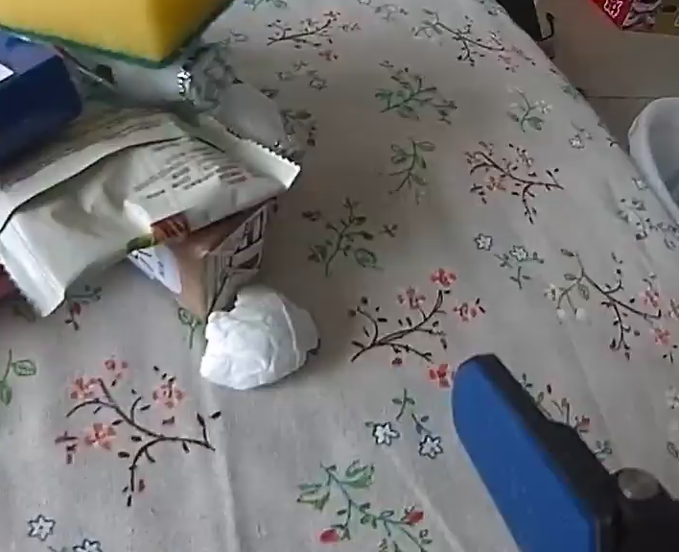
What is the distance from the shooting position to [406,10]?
37.0cm

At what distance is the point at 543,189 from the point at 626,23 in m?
1.025

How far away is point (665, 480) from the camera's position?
213 millimetres

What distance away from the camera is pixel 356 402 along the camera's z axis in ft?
0.710

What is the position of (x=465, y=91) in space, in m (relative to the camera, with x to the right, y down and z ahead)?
(0.077, -0.104, 0.330)

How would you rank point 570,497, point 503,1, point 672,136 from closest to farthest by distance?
point 570,497 → point 672,136 → point 503,1

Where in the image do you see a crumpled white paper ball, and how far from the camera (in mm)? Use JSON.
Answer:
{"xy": [260, 337], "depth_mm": 202}

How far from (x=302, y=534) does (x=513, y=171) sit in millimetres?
207

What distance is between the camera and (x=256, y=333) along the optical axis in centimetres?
20.2

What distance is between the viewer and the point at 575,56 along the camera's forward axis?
970mm

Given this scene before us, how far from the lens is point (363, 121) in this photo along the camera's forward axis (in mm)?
300

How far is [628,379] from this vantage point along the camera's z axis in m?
0.239

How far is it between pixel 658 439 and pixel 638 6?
3.662ft

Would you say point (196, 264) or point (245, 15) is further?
point (245, 15)

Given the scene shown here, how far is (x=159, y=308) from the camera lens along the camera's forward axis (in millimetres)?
222

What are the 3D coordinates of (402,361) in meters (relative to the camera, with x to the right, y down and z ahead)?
(0.025, 0.033, 0.229)

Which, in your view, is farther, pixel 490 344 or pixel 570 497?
pixel 490 344

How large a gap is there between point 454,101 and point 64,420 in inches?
10.17
